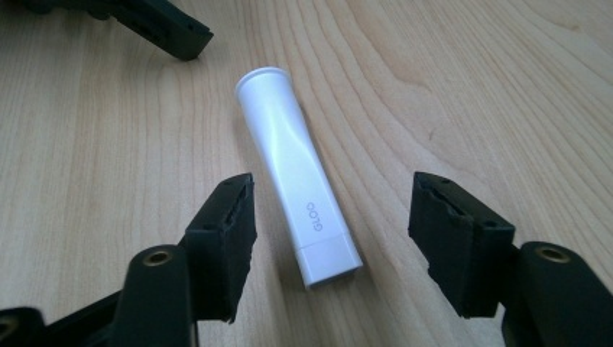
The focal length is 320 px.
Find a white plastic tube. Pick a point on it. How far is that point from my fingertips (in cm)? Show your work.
Where the fingertips would meet: at (330, 191), depth ~ 11.2 cm
White plastic tube: at (326, 253), depth ~ 10.1 cm
Ahead = object depth - fingertip depth = 10.1 - 11.2 = -1.1 cm
Right of the fingertips ~ -0.2 cm
Down from the fingertips ~ 1.9 cm
Total distance = sqrt(ahead**2 + right**2 + down**2) = sqrt((-1.1)**2 + (-0.2)**2 + 1.9**2) = 2.2 cm
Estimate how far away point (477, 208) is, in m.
0.073
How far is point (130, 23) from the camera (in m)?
0.146
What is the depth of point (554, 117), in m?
0.146
